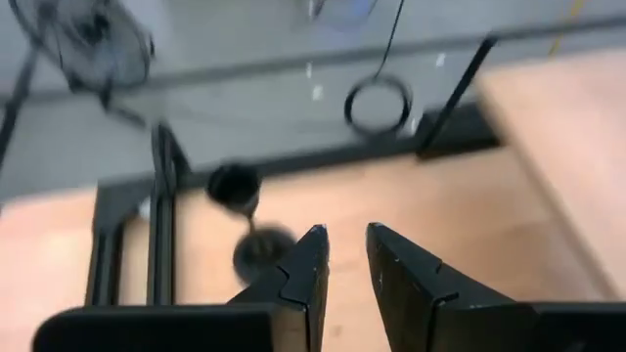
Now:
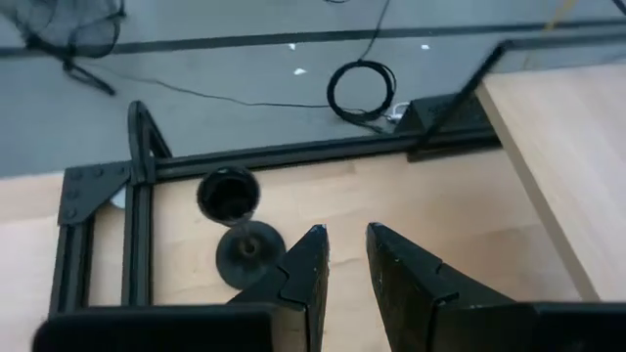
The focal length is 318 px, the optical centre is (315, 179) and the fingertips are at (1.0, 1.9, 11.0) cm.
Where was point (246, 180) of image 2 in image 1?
[250, 174]
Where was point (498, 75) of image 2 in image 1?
[493, 68]
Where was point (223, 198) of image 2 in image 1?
[230, 192]
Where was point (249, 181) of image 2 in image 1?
[252, 174]
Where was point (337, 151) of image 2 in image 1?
[348, 154]
